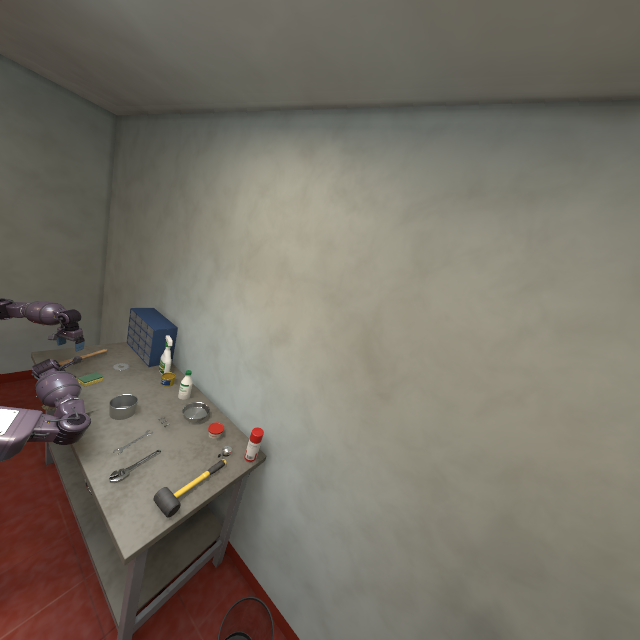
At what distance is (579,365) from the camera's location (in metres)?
0.657

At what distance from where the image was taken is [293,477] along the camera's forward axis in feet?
4.096

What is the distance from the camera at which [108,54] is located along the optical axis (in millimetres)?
1172

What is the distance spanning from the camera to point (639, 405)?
60.3 cm

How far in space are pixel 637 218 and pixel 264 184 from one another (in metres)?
1.327

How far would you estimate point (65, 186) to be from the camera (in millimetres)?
2081

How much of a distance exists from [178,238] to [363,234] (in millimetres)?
1421

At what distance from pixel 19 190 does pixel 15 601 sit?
266.0 cm

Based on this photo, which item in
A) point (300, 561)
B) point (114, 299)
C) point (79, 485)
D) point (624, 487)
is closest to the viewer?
point (624, 487)

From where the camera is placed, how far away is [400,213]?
2.913ft

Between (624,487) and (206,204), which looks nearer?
(624,487)

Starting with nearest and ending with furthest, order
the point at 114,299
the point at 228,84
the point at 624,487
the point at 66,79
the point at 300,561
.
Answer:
the point at 624,487, the point at 228,84, the point at 300,561, the point at 66,79, the point at 114,299

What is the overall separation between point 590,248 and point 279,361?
46.62 inches

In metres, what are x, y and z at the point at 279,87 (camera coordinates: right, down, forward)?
(-0.166, -0.952, 0.987)

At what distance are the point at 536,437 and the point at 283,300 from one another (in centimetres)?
106.6

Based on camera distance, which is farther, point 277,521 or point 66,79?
point 66,79

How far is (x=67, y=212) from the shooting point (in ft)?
7.055

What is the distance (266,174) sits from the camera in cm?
123.3

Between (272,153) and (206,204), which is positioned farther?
(206,204)

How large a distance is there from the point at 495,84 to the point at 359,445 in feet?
4.194

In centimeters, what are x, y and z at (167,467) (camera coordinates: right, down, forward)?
(-70.8, 68.5, 111.8)

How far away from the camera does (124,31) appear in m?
0.959

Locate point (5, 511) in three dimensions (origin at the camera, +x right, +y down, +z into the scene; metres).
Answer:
(-1.915, 1.166, 1.467)
